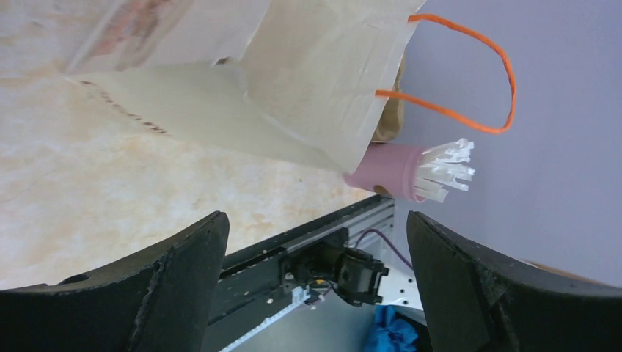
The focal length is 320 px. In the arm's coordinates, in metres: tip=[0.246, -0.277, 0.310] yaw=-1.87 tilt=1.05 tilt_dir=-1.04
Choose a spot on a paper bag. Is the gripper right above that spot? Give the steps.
Paper bag: pixel (284, 104)
Going straight down, the gripper lands at: (107, 162)
Offset right in the image ≈ 0.099 m
Offset up in the image ≈ 0.059 m
Image right, in the arm's axes = (cos(yaw), sin(yaw)) = (cos(-1.87), sin(-1.87)) = (-0.295, -0.956)
Image up, in the arm's axes = (-sin(yaw), cos(yaw)) = (0.956, -0.295)
Move = offset right × image right + offset up × image up = 0.099 × (-0.295, -0.956) + 0.059 × (0.956, -0.295) = (0.027, -0.112) m
Target = tip + move = (0.246, -0.277) + (0.027, -0.112) = (0.273, -0.389) m
Length of the move = √(0.027² + (-0.112)²) = 0.115 m
Lined up (within 0.02 m)? 0.115 ≥ 0.02, so no
